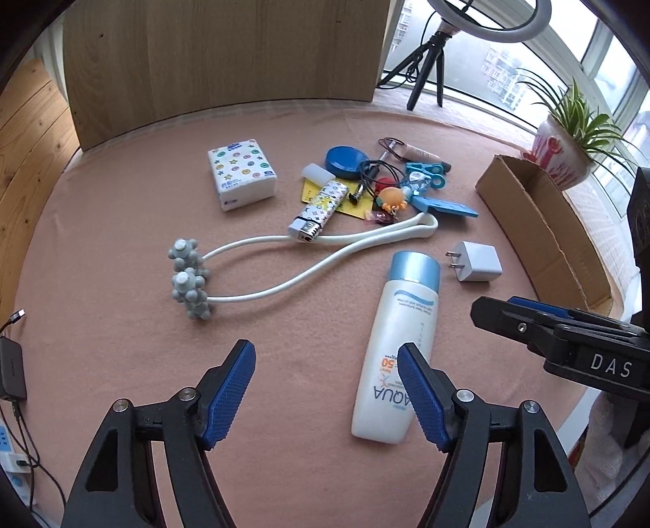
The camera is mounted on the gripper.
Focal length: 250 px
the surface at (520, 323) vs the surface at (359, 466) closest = the surface at (520, 323)
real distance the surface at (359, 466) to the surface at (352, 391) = 6.1 cm
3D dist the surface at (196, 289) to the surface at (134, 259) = 10.8 cm
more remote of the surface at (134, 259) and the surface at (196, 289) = the surface at (134, 259)
